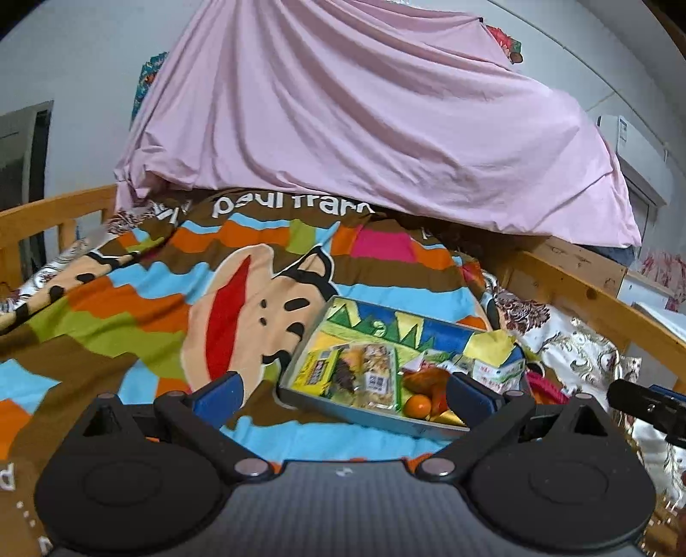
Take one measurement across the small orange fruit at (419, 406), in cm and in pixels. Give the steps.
Actual span ~ 3.5 cm
Endpoints: (404, 404), (431, 408)
Span in the image = sqrt((431 - 404)**2 + (408 - 404)**2) = 27 px
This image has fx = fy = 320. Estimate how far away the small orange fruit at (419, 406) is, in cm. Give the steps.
Distance from the camera = focal length * actual span / span in the image = 320 * 3.5 / 27 = 41.5 cm
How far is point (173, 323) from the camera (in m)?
0.398
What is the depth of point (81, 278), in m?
0.362
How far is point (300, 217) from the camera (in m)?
0.666
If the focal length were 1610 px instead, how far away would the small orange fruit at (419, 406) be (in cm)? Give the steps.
Distance from the camera = focal length * actual span / span in the image = 1610 * 3.5 / 27 = 208.7 cm
